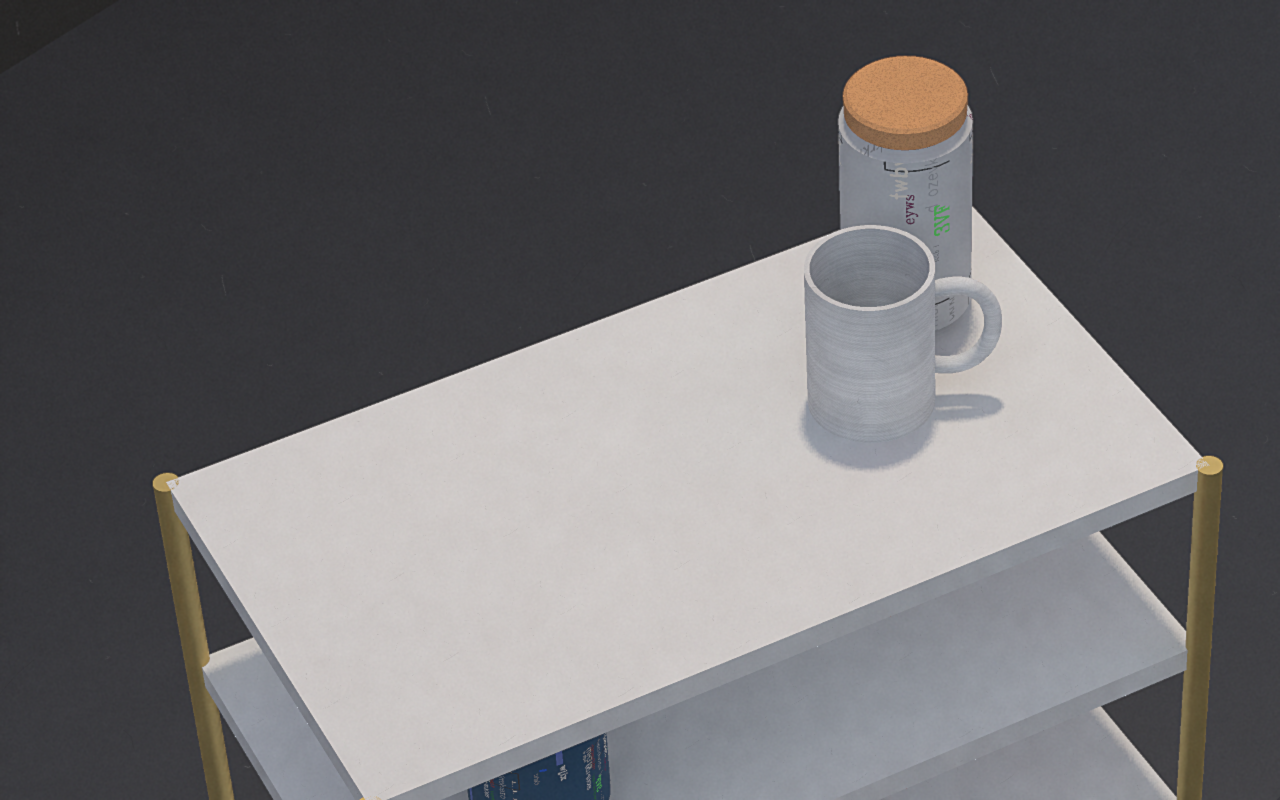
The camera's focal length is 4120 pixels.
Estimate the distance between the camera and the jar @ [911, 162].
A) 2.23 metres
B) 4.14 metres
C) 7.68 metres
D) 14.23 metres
A) 2.23 metres
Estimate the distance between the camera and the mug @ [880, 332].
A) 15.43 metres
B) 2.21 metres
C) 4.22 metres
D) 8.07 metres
B) 2.21 metres
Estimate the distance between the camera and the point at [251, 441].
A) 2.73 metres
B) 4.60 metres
A) 2.73 metres
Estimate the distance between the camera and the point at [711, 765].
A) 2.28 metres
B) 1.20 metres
A) 2.28 metres
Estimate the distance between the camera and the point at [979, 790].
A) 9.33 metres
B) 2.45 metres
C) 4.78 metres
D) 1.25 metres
B) 2.45 metres
